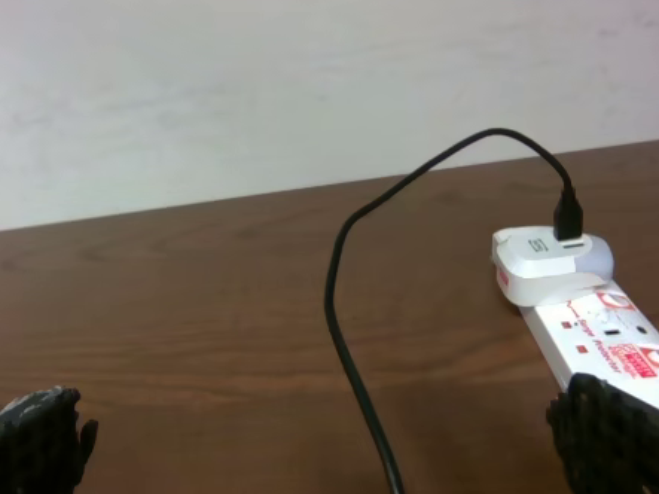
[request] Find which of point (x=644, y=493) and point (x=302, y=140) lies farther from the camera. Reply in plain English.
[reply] Measured from the camera, the farther of point (x=644, y=493) and point (x=302, y=140) is point (x=302, y=140).
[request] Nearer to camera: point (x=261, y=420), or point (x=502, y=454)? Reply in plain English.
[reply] In the comparison between point (x=261, y=420) and point (x=502, y=454), the closer to the camera is point (x=502, y=454).
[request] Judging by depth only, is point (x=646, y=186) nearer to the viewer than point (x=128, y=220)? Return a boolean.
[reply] True
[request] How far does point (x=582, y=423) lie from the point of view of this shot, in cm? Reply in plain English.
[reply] The image puts point (x=582, y=423) at a depth of 8.8 centimetres.
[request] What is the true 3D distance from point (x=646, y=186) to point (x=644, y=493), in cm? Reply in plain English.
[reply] Point (x=646, y=186) and point (x=644, y=493) are 48.5 centimetres apart.
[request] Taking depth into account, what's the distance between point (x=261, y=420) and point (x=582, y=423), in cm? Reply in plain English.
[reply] The segment joining point (x=261, y=420) and point (x=582, y=423) has a length of 25.3 centimetres.
